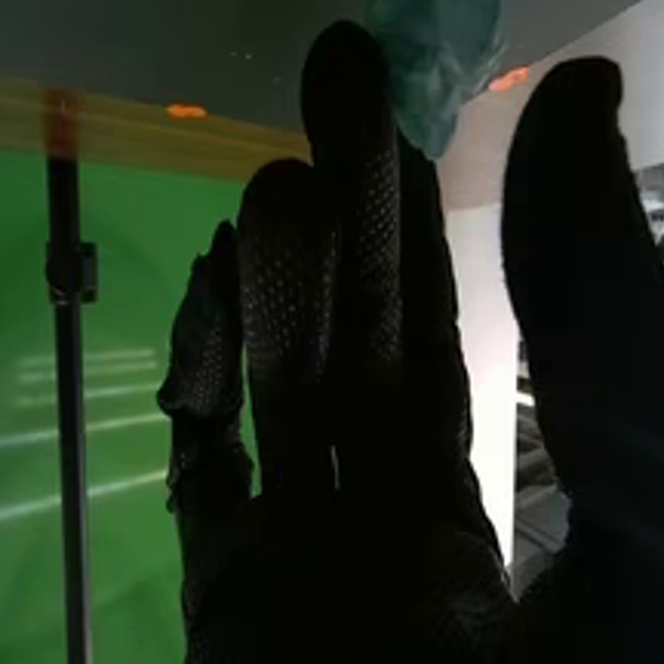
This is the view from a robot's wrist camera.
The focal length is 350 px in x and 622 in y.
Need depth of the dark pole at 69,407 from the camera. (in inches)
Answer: 12.3 inches
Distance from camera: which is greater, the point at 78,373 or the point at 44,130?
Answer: the point at 78,373
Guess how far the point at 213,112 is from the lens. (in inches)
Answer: 8.9 inches
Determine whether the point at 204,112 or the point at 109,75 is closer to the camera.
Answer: the point at 109,75
